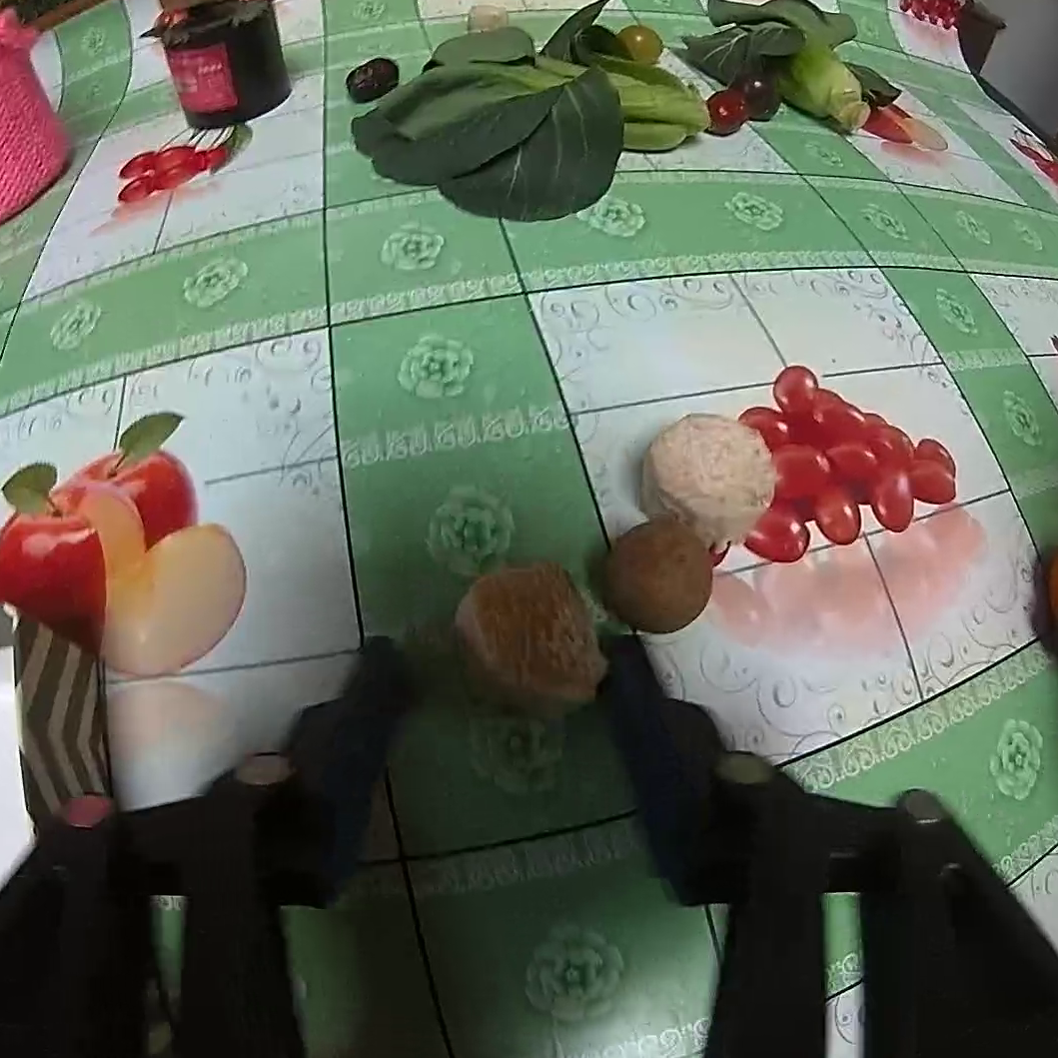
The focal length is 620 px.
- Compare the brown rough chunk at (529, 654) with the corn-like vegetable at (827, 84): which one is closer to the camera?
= brown rough chunk
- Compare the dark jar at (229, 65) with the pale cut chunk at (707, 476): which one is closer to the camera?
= pale cut chunk
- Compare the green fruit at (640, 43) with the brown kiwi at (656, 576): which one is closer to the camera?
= brown kiwi
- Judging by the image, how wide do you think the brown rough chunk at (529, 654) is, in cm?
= 3
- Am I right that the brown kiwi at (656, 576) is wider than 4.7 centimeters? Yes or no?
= No.
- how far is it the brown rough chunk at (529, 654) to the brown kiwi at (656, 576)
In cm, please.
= 3
